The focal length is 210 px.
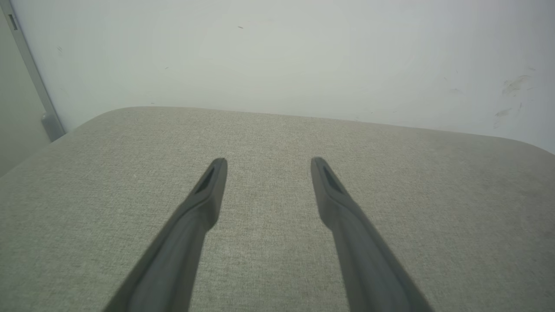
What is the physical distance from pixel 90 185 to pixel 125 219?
0.084 meters

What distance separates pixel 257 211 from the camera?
236 millimetres

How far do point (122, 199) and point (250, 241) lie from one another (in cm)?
15.4

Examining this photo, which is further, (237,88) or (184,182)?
(237,88)

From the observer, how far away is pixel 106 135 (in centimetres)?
35.0

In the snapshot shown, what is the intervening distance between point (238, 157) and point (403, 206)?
0.748 ft

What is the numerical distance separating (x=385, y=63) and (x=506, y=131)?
0.523 m

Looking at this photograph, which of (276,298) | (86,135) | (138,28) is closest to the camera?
(276,298)

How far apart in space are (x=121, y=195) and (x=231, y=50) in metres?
0.462

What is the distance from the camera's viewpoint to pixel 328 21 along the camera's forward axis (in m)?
0.528

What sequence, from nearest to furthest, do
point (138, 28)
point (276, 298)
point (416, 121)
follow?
point (276, 298) → point (138, 28) → point (416, 121)

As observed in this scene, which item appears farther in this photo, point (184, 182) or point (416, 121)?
point (416, 121)

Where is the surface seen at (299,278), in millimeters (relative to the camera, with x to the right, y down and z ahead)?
(21, 115, 185)

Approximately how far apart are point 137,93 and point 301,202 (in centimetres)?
64.2

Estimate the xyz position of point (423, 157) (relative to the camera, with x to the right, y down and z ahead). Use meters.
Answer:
(0.254, 0.014, 0.360)

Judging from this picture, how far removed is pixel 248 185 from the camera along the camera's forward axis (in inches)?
10.50

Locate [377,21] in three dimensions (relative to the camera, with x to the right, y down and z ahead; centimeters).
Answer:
(25.5, -32.6, 52.6)

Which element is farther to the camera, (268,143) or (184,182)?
(268,143)

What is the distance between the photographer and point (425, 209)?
10.16 inches

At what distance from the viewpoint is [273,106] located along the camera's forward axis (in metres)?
0.651

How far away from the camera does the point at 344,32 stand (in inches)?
21.29

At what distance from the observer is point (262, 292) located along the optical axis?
0.174 metres

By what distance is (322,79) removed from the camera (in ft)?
1.988
